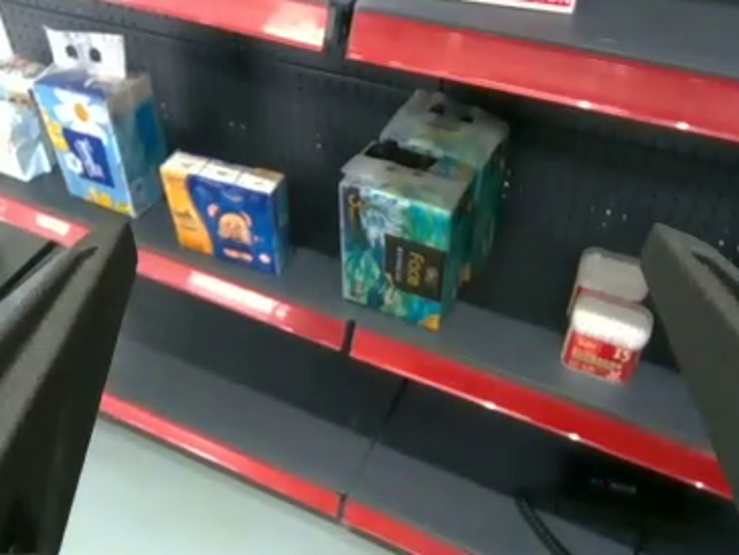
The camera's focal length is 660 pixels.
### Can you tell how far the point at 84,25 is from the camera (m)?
1.037

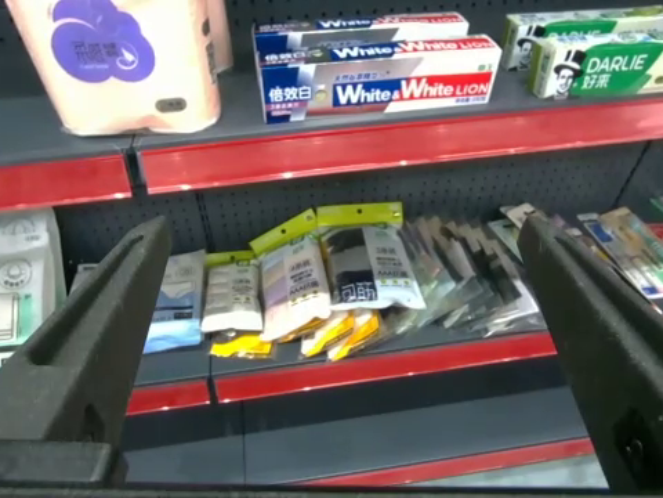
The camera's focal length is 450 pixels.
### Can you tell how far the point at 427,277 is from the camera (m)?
0.750

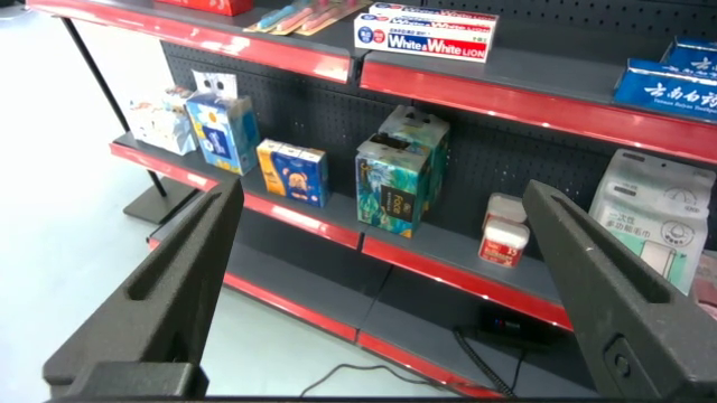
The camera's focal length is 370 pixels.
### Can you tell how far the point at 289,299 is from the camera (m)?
1.073

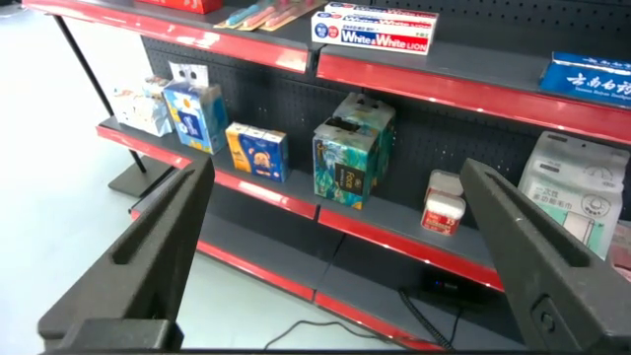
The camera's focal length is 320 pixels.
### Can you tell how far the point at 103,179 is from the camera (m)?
1.525

